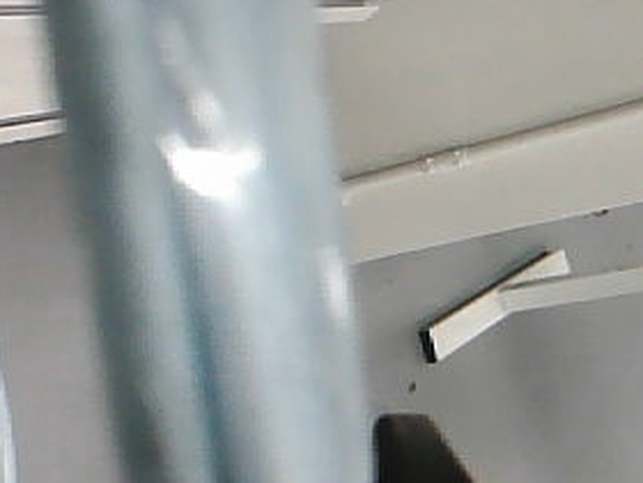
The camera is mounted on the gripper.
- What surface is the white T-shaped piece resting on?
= The grey floor
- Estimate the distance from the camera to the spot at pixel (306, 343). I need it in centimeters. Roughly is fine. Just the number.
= 6
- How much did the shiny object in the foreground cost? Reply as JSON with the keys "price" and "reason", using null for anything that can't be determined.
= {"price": null, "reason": "The photo does not show what the object cost."}
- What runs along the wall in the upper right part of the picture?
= It is a thin, light-coloured pipe or conduit.
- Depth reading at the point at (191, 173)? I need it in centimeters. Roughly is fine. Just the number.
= 5
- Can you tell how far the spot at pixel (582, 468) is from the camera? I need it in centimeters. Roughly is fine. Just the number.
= 226
